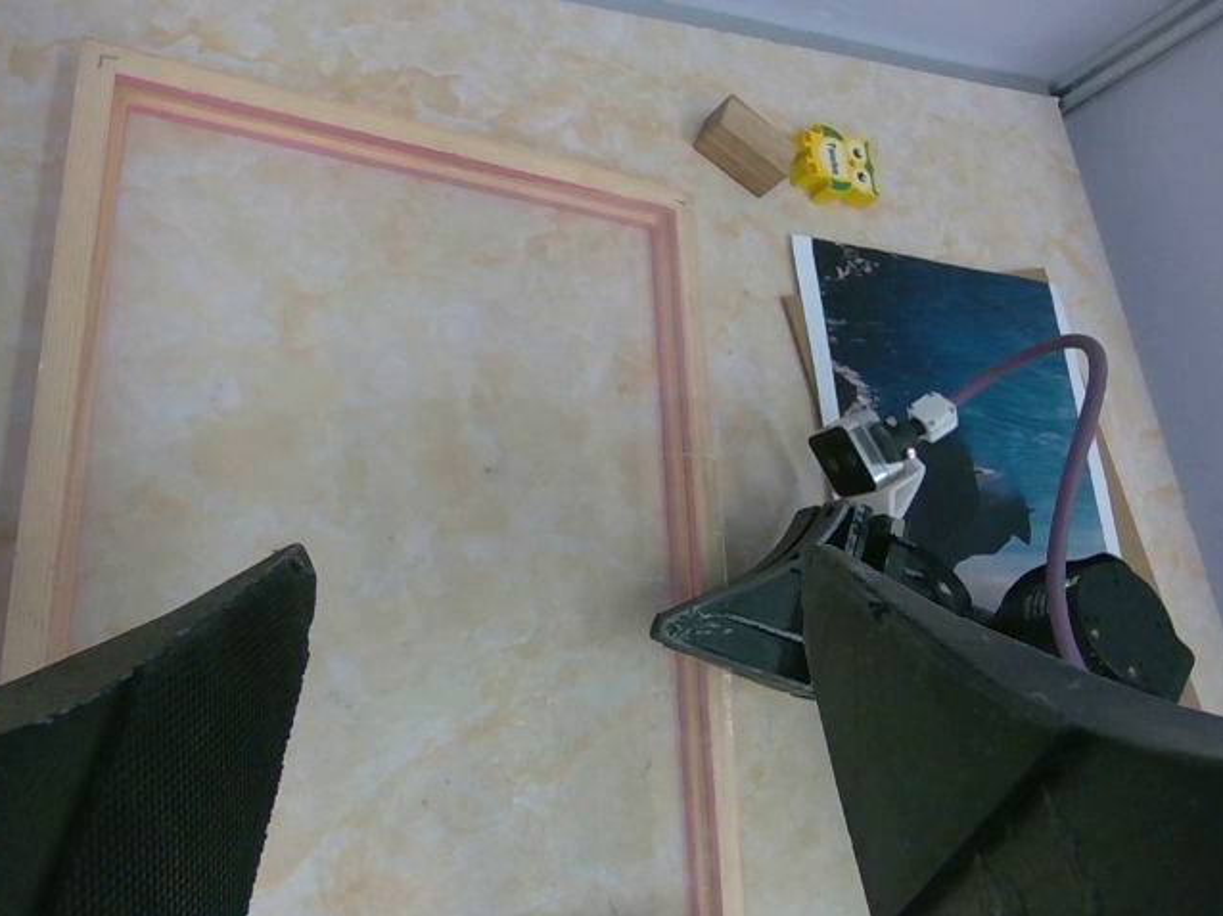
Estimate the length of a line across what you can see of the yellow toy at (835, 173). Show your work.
Actual size ~ 4.9 cm
Edge pixels: (832, 200), (841, 135)
Apparent size = sqrt((841 - 832)**2 + (200 - 135)**2) = 66 px
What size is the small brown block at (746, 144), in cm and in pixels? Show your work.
Actual size ~ 6.5 cm
Edge pixels: (710, 116), (787, 176)
Apparent size = sqrt((787 - 710)**2 + (176 - 116)**2) = 98 px
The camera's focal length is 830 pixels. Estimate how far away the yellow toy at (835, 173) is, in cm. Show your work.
Distance = focal length * actual size / apparent size = 830 * 4.9 / 66 = 61.6 cm
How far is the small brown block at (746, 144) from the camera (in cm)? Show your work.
Distance = focal length * actual size / apparent size = 830 * 6.5 / 98 = 55.1 cm
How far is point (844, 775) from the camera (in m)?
0.12
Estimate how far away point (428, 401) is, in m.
0.43
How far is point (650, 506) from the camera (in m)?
0.47
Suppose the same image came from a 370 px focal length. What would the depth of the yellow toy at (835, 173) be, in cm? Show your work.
Distance = focal length * actual size / apparent size = 370 * 4.9 / 66 = 27.5 cm
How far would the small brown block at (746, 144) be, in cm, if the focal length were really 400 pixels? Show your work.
Distance = focal length * actual size / apparent size = 400 * 6.5 / 98 = 26.5 cm
